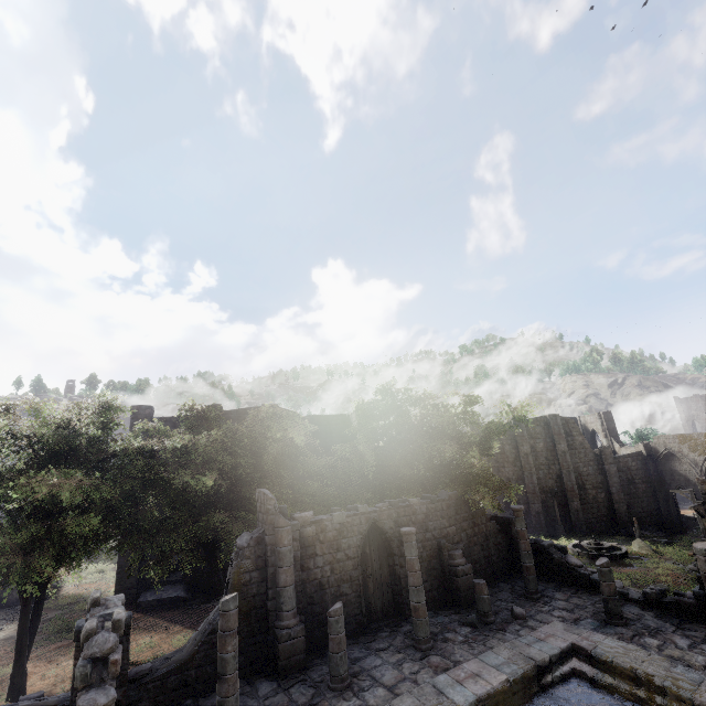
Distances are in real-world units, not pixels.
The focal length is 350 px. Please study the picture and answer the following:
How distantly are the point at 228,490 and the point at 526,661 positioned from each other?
13.2 m

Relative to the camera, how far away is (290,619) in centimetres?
1269

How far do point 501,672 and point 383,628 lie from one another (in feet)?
18.0

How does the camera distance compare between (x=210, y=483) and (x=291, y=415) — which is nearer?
(x=210, y=483)

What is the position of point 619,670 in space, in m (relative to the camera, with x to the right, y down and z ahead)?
(8.20, 9.76, 10.86)

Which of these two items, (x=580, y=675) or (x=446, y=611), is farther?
(x=446, y=611)

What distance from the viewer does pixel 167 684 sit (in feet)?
36.2

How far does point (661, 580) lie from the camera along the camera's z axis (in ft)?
73.0

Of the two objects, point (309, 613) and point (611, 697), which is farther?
point (309, 613)

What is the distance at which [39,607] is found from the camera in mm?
14430

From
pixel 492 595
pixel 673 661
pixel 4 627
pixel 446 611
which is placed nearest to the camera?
pixel 673 661

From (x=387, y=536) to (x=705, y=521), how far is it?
1967cm

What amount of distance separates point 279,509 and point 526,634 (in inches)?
405

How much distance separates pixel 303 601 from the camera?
44.9 ft

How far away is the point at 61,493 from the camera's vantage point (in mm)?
11180

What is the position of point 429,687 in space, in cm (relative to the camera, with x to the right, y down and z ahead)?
(223, 974, 1027)

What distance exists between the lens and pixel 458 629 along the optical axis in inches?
560

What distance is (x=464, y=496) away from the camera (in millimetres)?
19047

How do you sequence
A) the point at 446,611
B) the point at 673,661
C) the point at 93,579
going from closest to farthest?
1. the point at 673,661
2. the point at 446,611
3. the point at 93,579

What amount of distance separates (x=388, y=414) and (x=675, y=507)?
38.4 metres

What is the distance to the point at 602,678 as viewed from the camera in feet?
36.7

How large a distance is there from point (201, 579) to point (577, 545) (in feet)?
98.9

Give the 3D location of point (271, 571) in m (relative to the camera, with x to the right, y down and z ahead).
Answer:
(-3.01, 8.12, 13.09)
